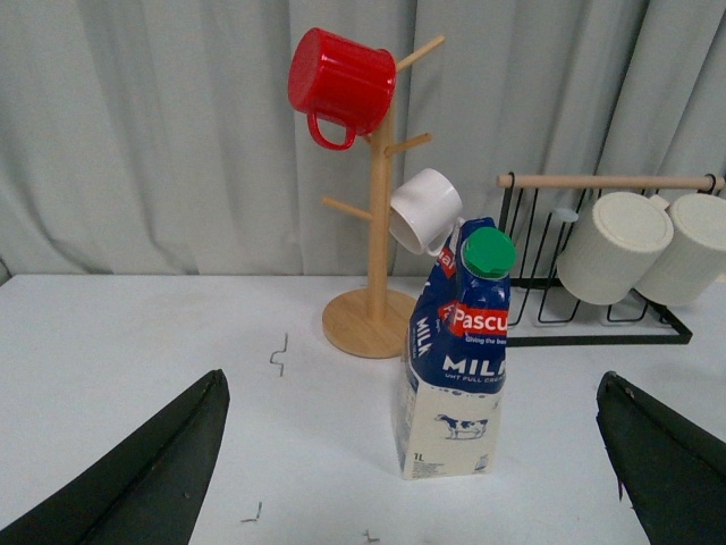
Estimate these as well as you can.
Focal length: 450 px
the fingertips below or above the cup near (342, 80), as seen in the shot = below
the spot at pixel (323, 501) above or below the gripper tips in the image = below
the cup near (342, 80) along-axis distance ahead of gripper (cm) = 31.2
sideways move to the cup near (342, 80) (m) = left: 0.025
